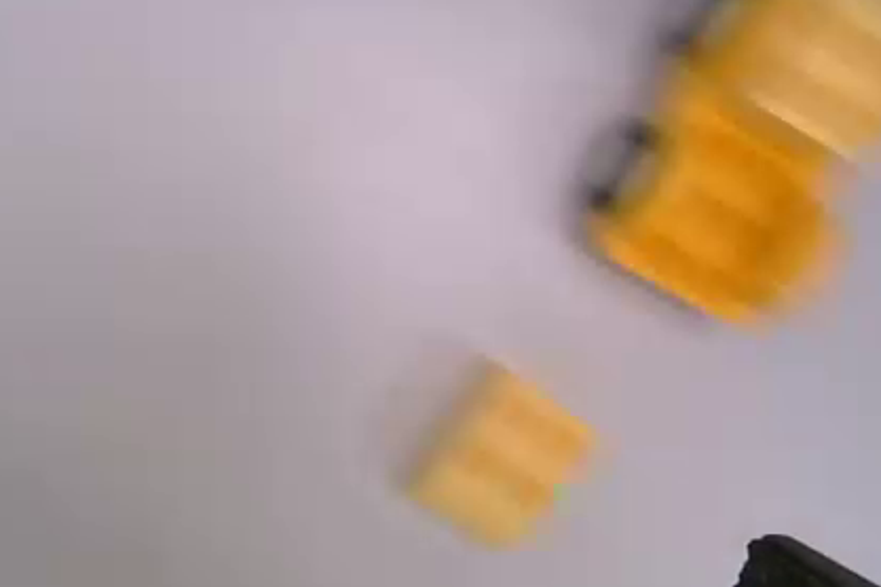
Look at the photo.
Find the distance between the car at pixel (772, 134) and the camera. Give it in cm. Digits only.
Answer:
21.6
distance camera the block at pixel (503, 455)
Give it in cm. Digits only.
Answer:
22.9
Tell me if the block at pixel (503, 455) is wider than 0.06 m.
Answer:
no
